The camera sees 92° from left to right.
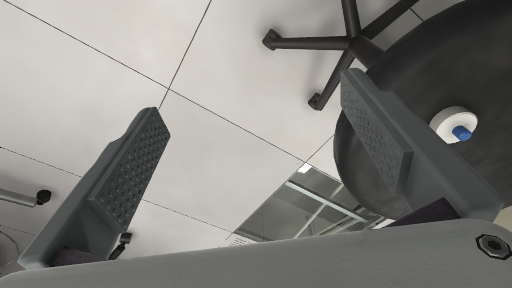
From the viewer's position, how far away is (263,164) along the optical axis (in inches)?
41.64

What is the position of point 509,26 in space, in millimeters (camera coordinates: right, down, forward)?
(221, -103, 216)

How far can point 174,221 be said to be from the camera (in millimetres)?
1293

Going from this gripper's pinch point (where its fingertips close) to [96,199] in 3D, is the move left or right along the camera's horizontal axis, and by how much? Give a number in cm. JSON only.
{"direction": "left", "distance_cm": 5.3}

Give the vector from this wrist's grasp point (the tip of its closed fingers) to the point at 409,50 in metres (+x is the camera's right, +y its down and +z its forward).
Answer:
(0.155, -0.070, 0.098)

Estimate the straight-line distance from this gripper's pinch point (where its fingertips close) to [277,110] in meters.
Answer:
0.767

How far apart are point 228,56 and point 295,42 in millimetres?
223

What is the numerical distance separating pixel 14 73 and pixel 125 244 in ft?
3.316

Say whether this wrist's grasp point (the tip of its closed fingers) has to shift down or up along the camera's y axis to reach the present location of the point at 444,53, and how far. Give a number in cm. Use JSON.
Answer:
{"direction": "up", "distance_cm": 6.2}

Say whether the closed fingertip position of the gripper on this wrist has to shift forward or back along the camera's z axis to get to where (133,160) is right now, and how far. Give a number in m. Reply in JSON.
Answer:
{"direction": "back", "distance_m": 0.030}

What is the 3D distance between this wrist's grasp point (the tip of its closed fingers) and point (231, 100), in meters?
0.748

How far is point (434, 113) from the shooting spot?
0.268m

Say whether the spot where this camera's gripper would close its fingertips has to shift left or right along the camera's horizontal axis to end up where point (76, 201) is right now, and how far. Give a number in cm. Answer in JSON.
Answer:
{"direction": "left", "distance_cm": 5.9}

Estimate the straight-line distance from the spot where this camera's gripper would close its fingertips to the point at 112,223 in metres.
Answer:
0.088

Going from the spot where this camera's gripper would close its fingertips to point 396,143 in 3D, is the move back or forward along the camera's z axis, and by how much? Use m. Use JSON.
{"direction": "back", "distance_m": 0.064}

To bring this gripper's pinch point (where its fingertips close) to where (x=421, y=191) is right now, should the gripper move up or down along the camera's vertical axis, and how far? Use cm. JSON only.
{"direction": "down", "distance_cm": 3.7}

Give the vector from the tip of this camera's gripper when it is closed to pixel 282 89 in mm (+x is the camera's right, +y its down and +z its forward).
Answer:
(96, -165, 707)

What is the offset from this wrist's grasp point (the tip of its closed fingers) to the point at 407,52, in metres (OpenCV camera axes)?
(0.154, -0.068, 0.099)

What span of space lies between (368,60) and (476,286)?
58.2cm

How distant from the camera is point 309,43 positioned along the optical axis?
669 mm
